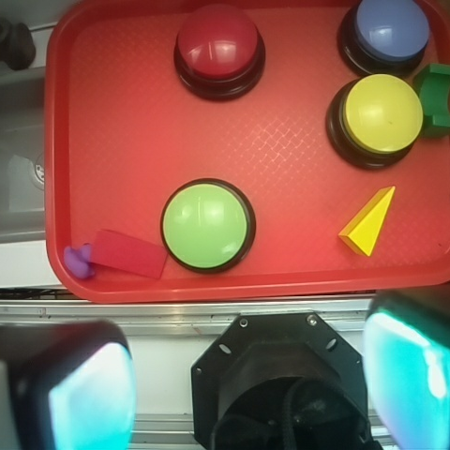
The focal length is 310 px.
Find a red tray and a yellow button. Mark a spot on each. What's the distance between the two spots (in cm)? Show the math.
Red tray: at (130, 136), depth ≈ 29.5 cm
Yellow button: at (382, 107), depth ≈ 26.1 cm
Gap in the image plane ≈ 23.1 cm
Depth gap = 29.5 - 26.1 = 3.4 cm
Straight-line distance = √(gap in the image plane² + depth gap²) = √(23.1² + 3.4²) = 23.3 cm
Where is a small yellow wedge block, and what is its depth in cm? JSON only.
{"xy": [359, 234], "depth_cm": 26.5}
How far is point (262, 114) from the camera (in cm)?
29.8
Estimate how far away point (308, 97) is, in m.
0.300
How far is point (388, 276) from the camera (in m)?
0.284
